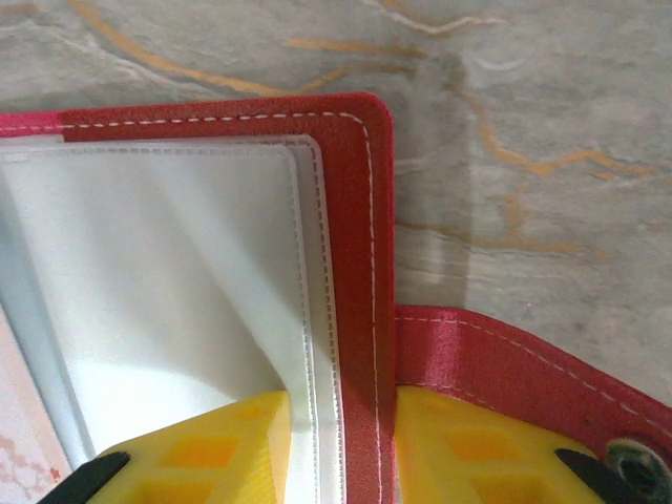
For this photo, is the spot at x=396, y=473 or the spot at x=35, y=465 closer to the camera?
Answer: the spot at x=396, y=473
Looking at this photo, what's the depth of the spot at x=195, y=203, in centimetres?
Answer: 7.8 centimeters
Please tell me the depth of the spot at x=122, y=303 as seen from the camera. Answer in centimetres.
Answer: 8.9 centimeters
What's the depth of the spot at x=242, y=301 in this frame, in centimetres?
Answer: 8.4 centimeters
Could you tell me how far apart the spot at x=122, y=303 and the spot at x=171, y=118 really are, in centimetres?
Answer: 4.2 centimeters
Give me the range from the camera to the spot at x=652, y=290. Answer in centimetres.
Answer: 7.6 centimeters
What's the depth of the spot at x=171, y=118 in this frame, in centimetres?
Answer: 7.4 centimeters
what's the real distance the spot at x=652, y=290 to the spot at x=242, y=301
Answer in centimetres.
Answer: 7.9 centimeters
